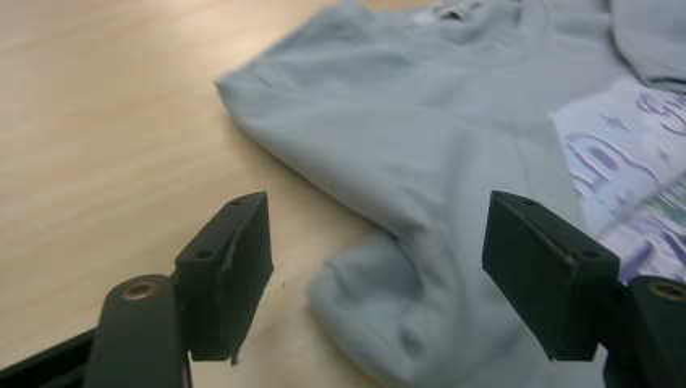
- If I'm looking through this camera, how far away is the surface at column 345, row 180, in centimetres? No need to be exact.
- Close to 13 cm.
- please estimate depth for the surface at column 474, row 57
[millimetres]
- It's about 219 mm away.
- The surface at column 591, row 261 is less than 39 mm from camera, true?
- no
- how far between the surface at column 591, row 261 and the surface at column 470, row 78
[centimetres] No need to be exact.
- Just about 17 cm.
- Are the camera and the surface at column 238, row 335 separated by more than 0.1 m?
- no
